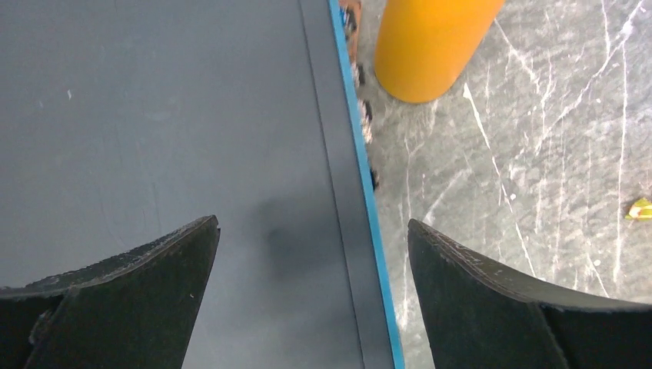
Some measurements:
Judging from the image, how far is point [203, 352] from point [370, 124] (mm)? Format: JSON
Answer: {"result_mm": 388}
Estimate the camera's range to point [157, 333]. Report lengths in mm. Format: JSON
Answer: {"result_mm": 97}
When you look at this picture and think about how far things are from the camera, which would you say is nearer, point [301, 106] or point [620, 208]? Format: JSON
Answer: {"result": "point [301, 106]"}
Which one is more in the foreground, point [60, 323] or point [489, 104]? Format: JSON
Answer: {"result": "point [60, 323]"}
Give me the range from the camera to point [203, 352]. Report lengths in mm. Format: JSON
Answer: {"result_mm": 184}
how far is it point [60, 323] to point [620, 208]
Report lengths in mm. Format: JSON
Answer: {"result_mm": 602}
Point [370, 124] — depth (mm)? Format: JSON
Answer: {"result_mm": 496}
